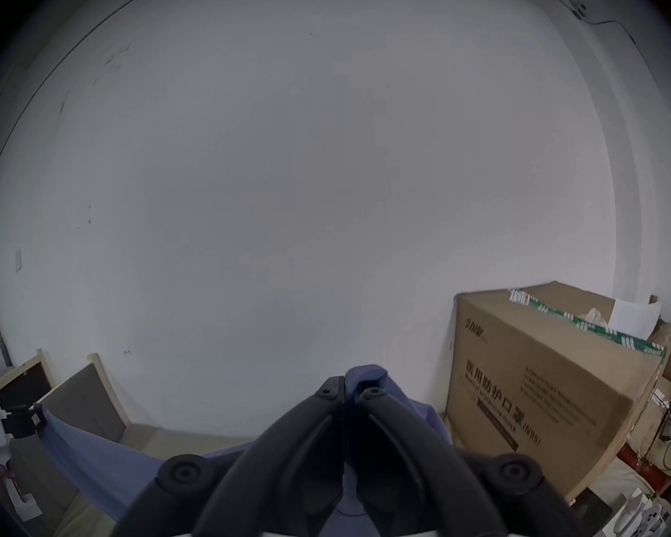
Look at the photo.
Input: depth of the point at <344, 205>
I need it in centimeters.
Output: 63.4 cm
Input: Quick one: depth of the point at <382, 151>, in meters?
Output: 0.615 m
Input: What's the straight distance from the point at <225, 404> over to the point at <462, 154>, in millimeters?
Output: 1190 mm
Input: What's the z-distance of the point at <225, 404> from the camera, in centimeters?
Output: 69.7 cm
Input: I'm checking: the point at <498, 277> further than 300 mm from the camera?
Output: yep
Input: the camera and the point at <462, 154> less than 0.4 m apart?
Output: nope
